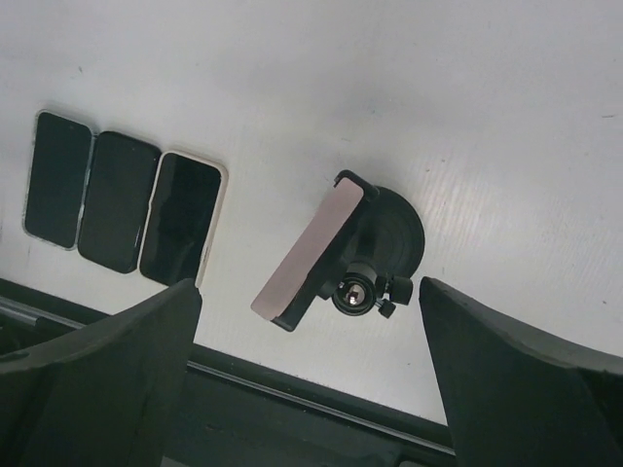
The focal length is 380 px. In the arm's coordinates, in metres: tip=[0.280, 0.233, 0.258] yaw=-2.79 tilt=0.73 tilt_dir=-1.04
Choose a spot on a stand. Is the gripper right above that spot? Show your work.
Stand: pixel (310, 284)
Going straight down, the gripper lands at: (316, 271)
Error right in the image ≈ -0.004 m
Error up in the image ≈ -0.009 m
Image right, in the arm's axes = (cos(yaw), sin(yaw)) = (cos(-2.79), sin(-2.79)) = (-0.939, -0.344)
Image up, in the arm's axes = (-sin(yaw), cos(yaw)) = (0.344, -0.939)
Move = error right × image right + error up × image up = -0.004 × (-0.939, -0.344) + (-0.009) × (0.344, -0.939) = (0.001, 0.010) m
Target = tip + move = (0.280, 0.233) + (0.001, 0.010) = (0.281, 0.243) m
Distance to move = √(0.001² + 0.010²) = 0.010 m
Lined up (within 0.02 m)? 0.010 < 0.02, so yes
